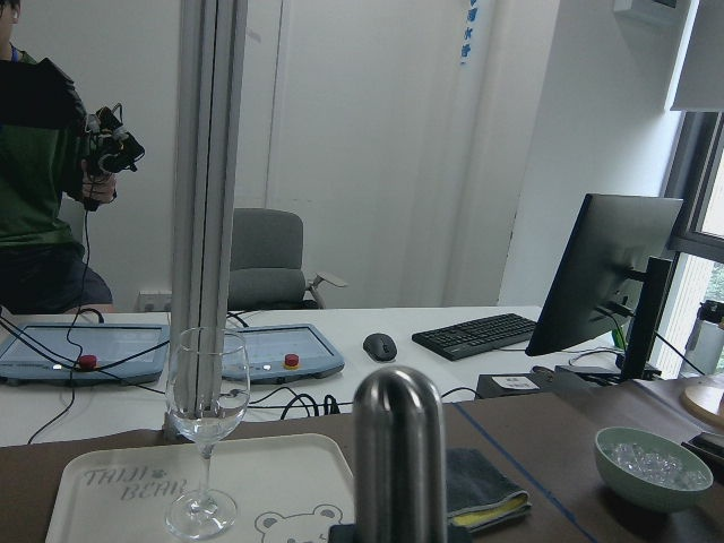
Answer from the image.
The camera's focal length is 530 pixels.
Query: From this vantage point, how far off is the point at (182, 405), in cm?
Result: 48.3 cm
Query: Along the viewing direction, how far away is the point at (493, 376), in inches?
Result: 41.0 in
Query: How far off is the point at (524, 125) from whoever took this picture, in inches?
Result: 90.3 in
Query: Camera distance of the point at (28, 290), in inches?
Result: 52.7 in
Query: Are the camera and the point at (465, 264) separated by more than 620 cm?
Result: no
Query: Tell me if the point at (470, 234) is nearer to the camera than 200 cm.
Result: no
